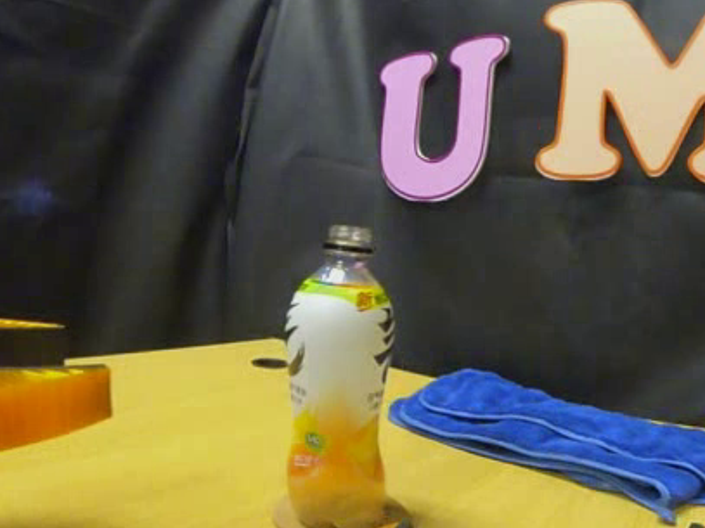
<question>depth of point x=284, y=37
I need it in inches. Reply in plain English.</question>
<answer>Point x=284, y=37 appears at a camera distance of 52.6 in.</answer>
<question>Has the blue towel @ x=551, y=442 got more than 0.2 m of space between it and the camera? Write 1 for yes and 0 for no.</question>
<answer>1</answer>
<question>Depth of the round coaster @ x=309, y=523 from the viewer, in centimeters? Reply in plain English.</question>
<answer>The depth of the round coaster @ x=309, y=523 is 33.5 cm.</answer>
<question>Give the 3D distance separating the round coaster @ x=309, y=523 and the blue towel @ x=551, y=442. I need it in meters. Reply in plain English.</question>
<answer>The distance of the round coaster @ x=309, y=523 from the blue towel @ x=551, y=442 is about 0.260 m.</answer>
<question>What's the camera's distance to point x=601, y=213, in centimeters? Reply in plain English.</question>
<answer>Point x=601, y=213 lies at roughly 75.4 cm from the camera.</answer>
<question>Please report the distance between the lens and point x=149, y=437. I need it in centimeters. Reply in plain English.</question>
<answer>From the lens, point x=149, y=437 is about 51.7 cm away.</answer>
